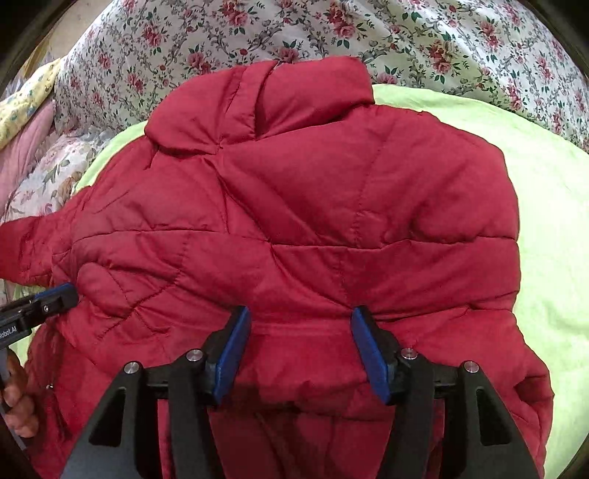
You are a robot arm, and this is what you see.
Operator: How far would I have to move to get from the red quilted jacket @ (x=294, y=206) to pixel (x=212, y=362) in a straight line?
Robot: about 9.2 cm
Operator: Pixel (x=179, y=159) and pixel (x=277, y=351): distance?
Robot: about 20.2 cm
Operator: How far off is the red quilted jacket @ (x=294, y=206) from whoever took this picture?
Robot: about 12.8 cm
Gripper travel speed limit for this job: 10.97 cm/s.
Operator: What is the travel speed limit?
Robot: The travel speed limit is 10.97 cm/s.
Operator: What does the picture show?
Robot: A gripper's blue-tipped jaws are at a dark red padded jacket spread on light green fabric.
Operator: Camera distance of pixel (x=451, y=303)?
Robot: about 10.1 cm
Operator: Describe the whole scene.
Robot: A dark red padded garment lies over a light green cloth, with floral fabric behind it. Two black gripper jaws with blue tips reach in from the bottom edge. At the left, part of a hand and another black tool with a blue tip are holding or near a sleeve.
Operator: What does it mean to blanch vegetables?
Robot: Boil briefly, then chill in ice water.
